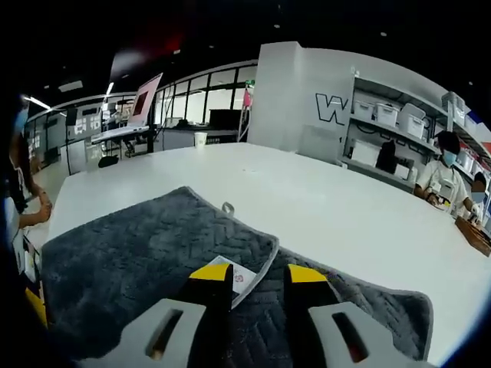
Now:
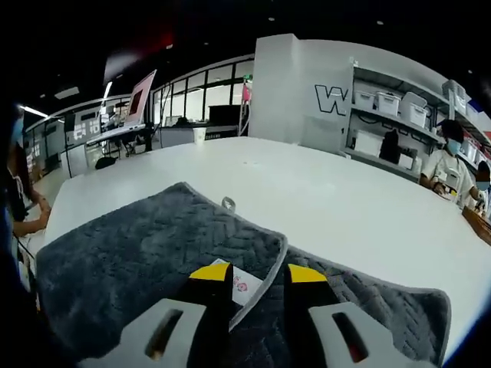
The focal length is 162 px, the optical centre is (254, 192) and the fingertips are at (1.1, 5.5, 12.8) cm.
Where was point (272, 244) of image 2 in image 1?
[265, 245]
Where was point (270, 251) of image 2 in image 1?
[264, 250]
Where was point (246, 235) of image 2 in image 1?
[243, 237]
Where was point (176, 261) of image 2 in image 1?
[182, 256]
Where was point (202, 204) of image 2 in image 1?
[204, 207]
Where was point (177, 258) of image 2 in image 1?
[183, 254]
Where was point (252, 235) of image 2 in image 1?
[248, 237]
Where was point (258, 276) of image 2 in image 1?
[253, 270]
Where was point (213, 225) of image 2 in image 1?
[215, 227]
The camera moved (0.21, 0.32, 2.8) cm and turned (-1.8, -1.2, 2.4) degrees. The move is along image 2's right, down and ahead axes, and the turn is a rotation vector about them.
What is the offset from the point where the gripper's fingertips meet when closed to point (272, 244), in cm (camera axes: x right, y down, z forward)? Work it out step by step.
In image 1: (265, 245)
Lens distortion: small
With the camera's turn undone = (265, 245) rotated by (1.8, 1.2, -2.4) degrees = (270, 239)
Parallax in y = 239 - 244 = -5 px, too small to triangulate
Depth: about 17.6 cm
Right of the camera: about 2.0 cm
Down from the camera: about 6.0 cm
Offset = (right, down, depth) - fingertips = (2.0, 6.0, 17.6) - (1.1, 5.5, 12.8) = (0.9, 0.5, 4.8) cm
Is that point where the fingertips would close? no
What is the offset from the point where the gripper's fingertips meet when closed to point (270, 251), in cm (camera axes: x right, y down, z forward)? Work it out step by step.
In image 1: (264, 250)
Lens distortion: small
With the camera's turn undone = (264, 250) rotated by (1.8, 1.2, -2.4) degrees = (270, 244)
Parallax in y = 244 - 251 = -7 px, too small to triangulate
Depth: about 16.7 cm
Right of the camera: about 1.7 cm
Down from the camera: about 6.4 cm
Offset = (right, down, depth) - fingertips = (1.7, 6.4, 16.7) - (1.1, 5.5, 12.8) = (0.6, 0.9, 3.9) cm
Is that point where the fingertips would close? no
